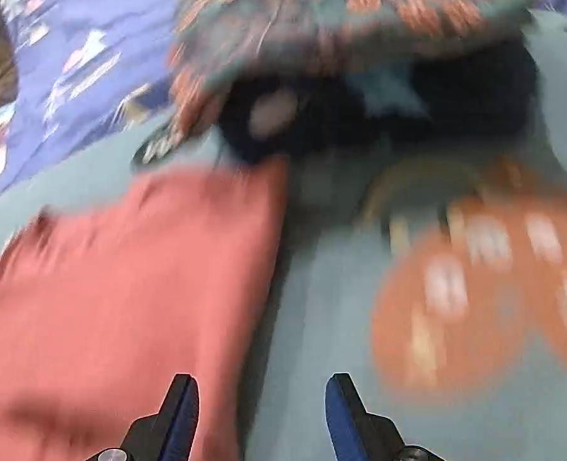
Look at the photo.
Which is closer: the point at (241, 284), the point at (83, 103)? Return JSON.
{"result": "point at (241, 284)"}

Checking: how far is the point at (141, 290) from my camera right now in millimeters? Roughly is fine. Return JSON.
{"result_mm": 204}

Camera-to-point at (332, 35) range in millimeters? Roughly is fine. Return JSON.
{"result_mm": 157}

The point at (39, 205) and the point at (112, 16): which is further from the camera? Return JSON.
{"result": "point at (112, 16)"}

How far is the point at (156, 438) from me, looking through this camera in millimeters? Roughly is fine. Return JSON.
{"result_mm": 78}

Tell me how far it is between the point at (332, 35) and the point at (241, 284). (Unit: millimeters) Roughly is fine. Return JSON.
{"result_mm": 118}

